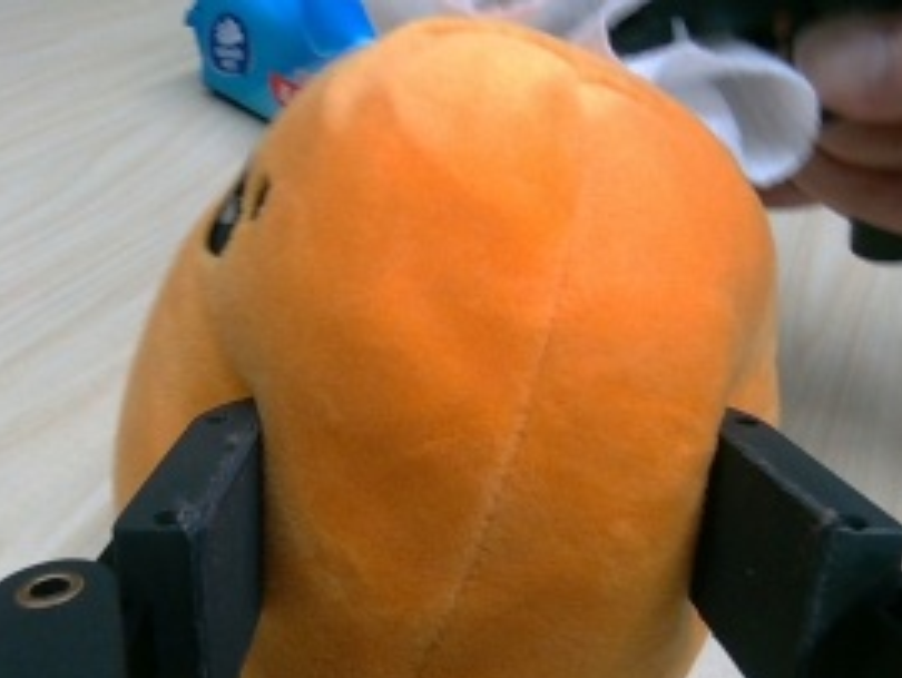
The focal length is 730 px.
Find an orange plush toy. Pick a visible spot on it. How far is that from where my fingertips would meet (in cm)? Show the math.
Where the fingertips would meet: at (469, 449), depth ≈ 11.4 cm
Orange plush toy: at (472, 278), depth ≈ 7.6 cm
Forward = object depth − fingertip depth = 7.6 − 11.4 = -3.8 cm
Right of the fingertips ≈ -0.3 cm
Down from the fingertips ≈ -2.0 cm
Total distance = √(forward² + right² + down²) = √((-3.8)² + (-0.3)² + (-2.0)²) = 4.3 cm
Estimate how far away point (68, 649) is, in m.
0.056
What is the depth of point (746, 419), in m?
0.090
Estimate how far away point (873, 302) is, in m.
0.300
